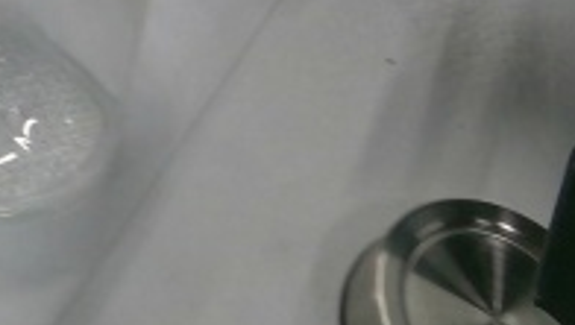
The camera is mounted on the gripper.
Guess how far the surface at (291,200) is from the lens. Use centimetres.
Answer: 19.6 cm
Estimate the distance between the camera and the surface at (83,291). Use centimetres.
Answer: 15.6 cm
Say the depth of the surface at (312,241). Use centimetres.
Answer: 18.9 cm
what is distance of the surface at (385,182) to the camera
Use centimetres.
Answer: 21.3 cm
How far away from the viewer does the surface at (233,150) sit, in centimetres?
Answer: 20.0 cm
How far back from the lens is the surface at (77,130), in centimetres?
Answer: 18.5 cm
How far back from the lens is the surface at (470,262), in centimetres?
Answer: 17.9 cm
